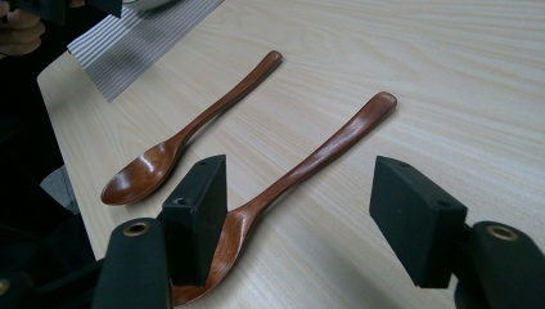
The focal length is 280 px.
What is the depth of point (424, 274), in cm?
7.1
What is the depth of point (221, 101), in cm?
23.3
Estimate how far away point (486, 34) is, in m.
0.174
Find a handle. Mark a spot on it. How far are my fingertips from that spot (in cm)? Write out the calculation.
Where the fingertips would meet: pixel (294, 170), depth ≈ 11.2 cm
Handle: pixel (373, 112), depth ≈ 16.9 cm
Ahead = object depth - fingertip depth = 16.9 - 11.2 = 5.7 cm
Right of the fingertips ≈ 5.2 cm
Down from the fingertips ≈ -3.2 cm
Straight-line distance = √(ahead² + right² + down²) = √(5.7² + 5.2² + (-3.2)²) = 8.4 cm
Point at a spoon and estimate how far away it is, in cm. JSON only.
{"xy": [140, 177], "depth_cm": 21.2}
